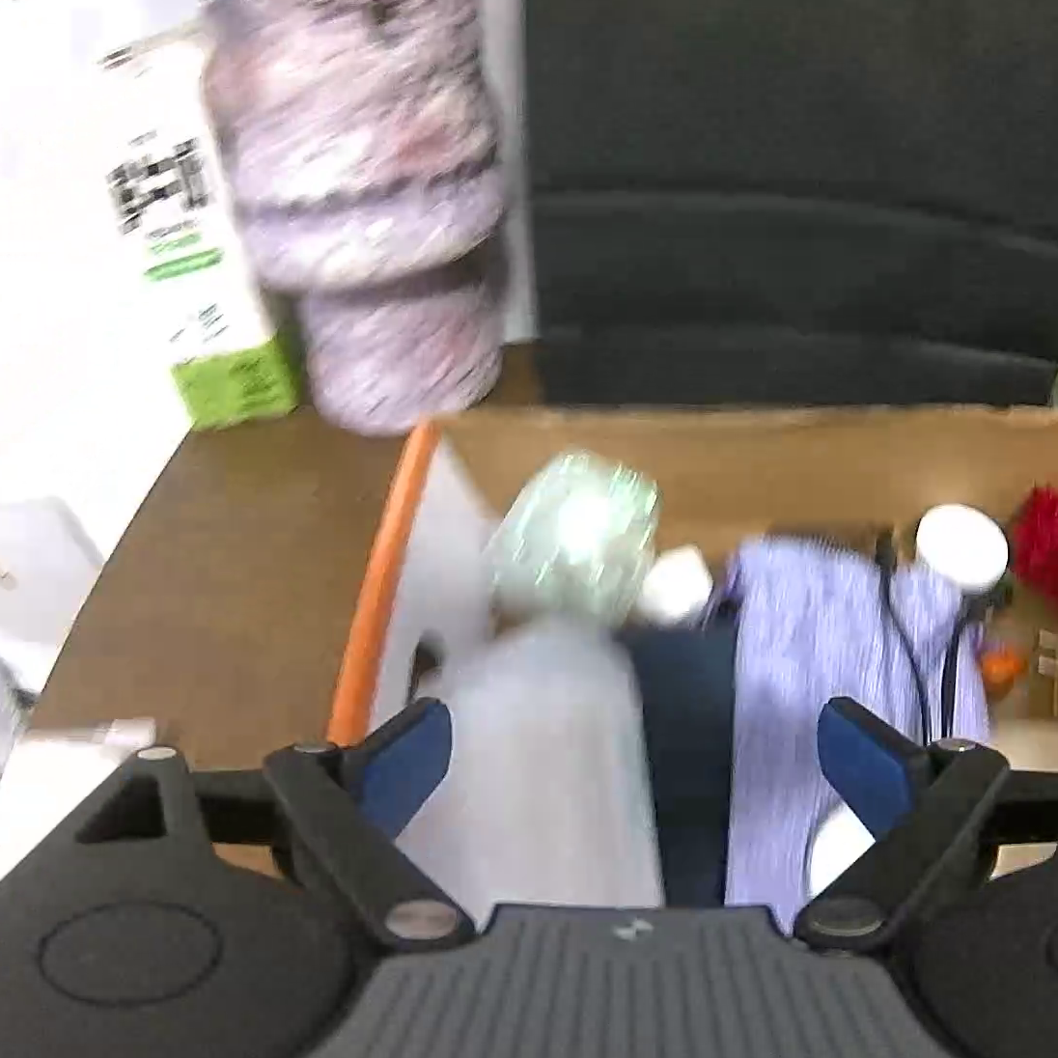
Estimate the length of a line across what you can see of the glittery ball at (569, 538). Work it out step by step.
Physical span: about 5.4 cm
Edge pixels: (496, 530), (655, 549)
Span in pixels = sqrt((655 - 496)^2 + (549 - 530)^2) = 160 px
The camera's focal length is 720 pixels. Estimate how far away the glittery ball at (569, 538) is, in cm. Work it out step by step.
Distance from the camera = focal length * physical span / span in pixels = 720 * 5.4 / 160 = 24.3 cm
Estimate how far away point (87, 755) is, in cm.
20.0
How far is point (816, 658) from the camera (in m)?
0.22
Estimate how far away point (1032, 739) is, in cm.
22.1
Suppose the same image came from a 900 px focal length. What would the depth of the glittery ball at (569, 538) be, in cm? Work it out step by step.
Distance from the camera = focal length * physical span / span in pixels = 900 * 5.4 / 160 = 30.4 cm
